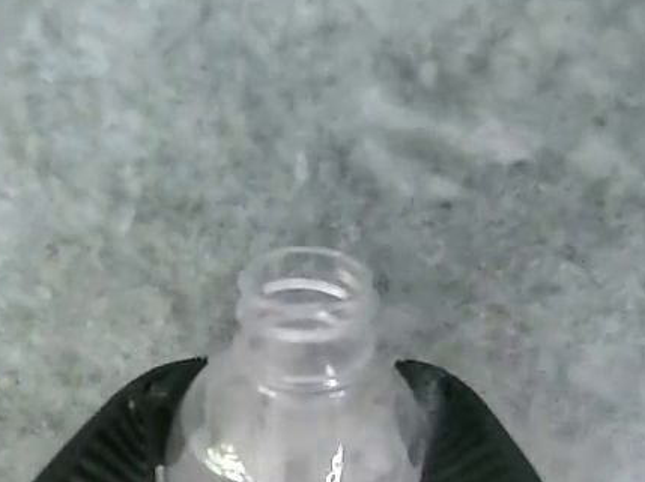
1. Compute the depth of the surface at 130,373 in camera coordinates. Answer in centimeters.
13.6
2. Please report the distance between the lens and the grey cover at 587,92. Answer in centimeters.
11.2
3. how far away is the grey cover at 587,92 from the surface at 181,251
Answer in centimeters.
7.5
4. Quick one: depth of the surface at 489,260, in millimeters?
124
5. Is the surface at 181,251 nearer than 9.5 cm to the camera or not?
No
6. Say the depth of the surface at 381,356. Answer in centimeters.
12.9
